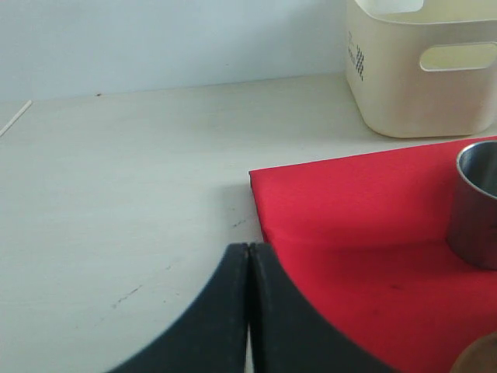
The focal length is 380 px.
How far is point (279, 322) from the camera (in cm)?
7.4
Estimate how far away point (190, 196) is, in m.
0.426
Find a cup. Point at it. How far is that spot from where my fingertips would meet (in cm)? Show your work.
Where the fingertips would meet: pixel (252, 271), depth ≈ 12.0 cm
Cup: pixel (475, 202), depth ≈ 28.1 cm
Ahead = object depth - fingertip depth = 28.1 - 12.0 = 16.1 cm
Right of the fingertips ≈ 16.5 cm
Down from the fingertips ≈ -0.8 cm
Total distance = sqrt(ahead^2 + right^2 + down^2) = sqrt(16.1^2 + 16.5^2 + (-0.8)^2) = 23.1 cm
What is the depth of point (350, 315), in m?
0.283
